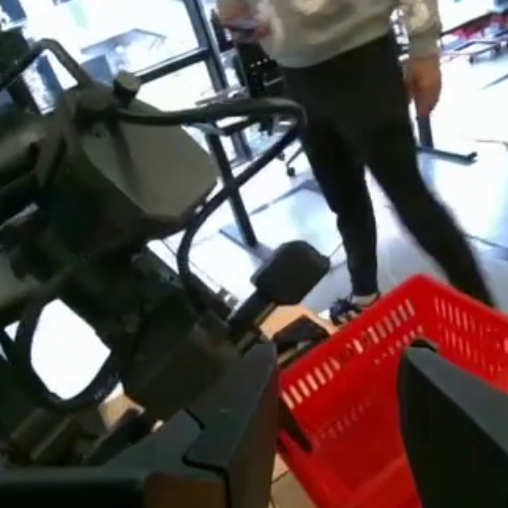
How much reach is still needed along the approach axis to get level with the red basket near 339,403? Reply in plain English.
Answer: 27.7 centimetres more.
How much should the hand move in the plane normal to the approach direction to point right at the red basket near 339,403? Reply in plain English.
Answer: The gripper should go 3.1 centimetres right and 19.8 centimetres down.
